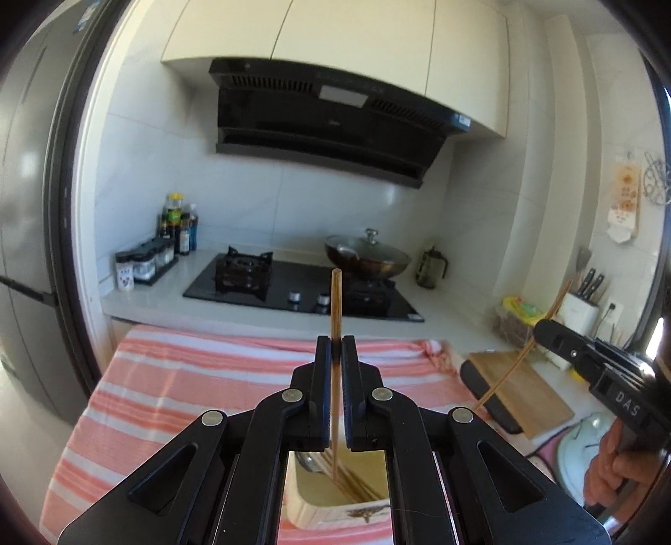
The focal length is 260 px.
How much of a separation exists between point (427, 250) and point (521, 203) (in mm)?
518

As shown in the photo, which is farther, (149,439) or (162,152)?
(162,152)

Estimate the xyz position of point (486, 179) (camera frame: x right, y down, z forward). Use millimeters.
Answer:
(621, -399, 868)

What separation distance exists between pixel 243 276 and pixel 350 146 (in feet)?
2.060

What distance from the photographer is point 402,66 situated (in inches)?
23.72

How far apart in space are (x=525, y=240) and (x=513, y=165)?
281mm

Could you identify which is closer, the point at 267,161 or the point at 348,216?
the point at 267,161

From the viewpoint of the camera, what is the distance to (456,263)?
1.040 metres

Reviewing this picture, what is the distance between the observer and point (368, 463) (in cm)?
30.2

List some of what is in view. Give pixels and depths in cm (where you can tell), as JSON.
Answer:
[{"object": "black gas hob", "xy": [294, 285]}, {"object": "metal spoon", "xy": [309, 463], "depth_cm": 26.7}, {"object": "pink-and-white striped cloth", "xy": [189, 377], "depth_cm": 44.7}, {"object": "lidded wok", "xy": [369, 256], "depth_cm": 80.3}]

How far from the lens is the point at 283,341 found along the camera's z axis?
607mm

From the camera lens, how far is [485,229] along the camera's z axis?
87.5 cm

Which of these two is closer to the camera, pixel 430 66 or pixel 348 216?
pixel 430 66

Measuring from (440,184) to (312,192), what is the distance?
632 mm

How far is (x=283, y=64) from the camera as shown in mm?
563

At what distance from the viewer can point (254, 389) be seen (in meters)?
0.475

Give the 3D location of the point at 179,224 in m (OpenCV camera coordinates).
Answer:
(-0.623, -0.217, 0.899)

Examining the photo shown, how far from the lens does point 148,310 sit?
54.1 cm
